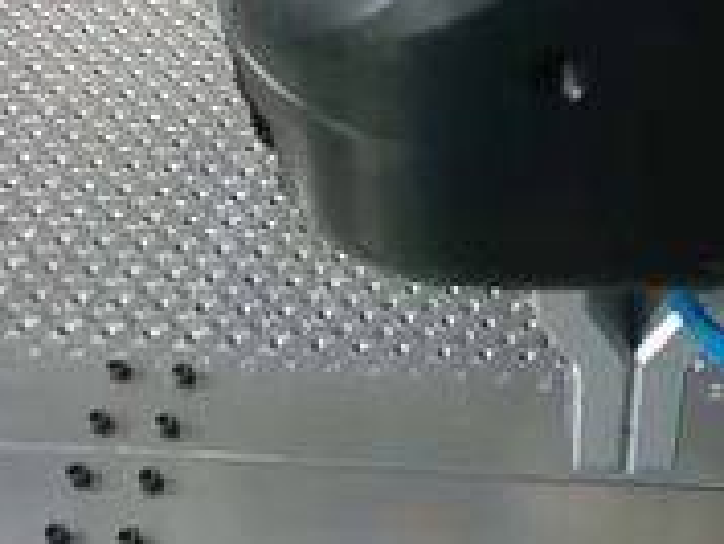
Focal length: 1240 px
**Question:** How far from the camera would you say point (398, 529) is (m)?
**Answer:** 0.520 m

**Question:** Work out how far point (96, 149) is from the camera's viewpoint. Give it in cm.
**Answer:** 71.4 cm

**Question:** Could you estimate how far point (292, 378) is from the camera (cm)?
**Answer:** 58.6 cm

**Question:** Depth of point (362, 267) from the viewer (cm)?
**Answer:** 63.5 cm

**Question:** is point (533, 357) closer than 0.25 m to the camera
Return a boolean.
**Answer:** false

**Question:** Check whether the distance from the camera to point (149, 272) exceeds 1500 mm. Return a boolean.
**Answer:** false

